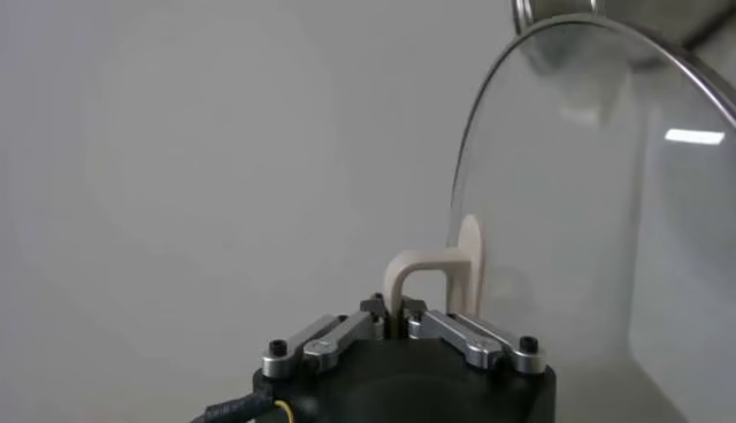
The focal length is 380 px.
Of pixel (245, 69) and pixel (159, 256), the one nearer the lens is pixel (245, 69).
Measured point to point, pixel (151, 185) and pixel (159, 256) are 136 millimeters apart.
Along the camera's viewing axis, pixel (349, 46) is 568 millimeters out.
